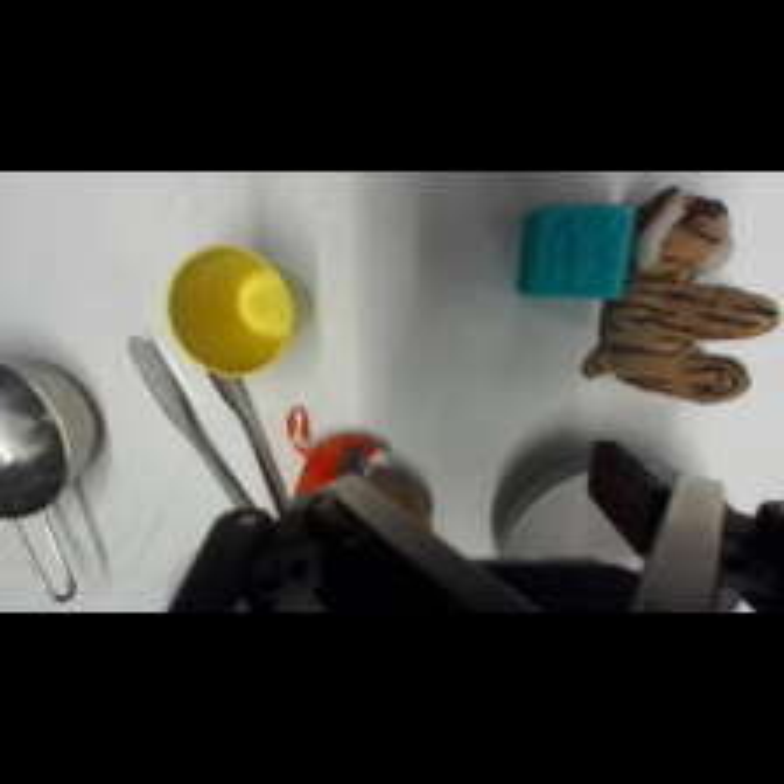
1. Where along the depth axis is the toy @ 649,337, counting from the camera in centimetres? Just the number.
26.8
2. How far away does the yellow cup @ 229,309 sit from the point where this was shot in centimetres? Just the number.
31.5
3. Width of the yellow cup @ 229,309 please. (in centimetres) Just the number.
8.9
